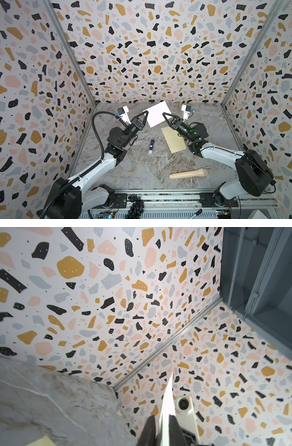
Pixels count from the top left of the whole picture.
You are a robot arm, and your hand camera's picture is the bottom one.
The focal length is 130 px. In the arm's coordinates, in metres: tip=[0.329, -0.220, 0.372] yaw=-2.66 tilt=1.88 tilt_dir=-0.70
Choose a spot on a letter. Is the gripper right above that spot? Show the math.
Letter: pixel (167, 404)
Going straight down, the gripper lands at: (161, 425)
Error right in the image ≈ -0.004 m
Error up in the image ≈ 0.014 m
Image right, in the arm's axes = (cos(yaw), sin(yaw)) = (cos(-2.66), sin(-2.66)) = (-0.886, -0.463)
Image up, in the arm's axes = (-sin(yaw), cos(yaw)) = (0.463, -0.886)
Move = error right * image right + error up * image up = -0.004 * (-0.886, -0.463) + 0.014 * (0.463, -0.886) = (0.010, -0.011) m
Target = tip + move = (0.329, -0.220) + (0.010, -0.011) = (0.339, -0.231) m
Distance to move = sqrt(0.010^2 + (-0.011)^2) = 0.015 m
Lined up (within 0.02 m)? 0.015 < 0.02, so yes
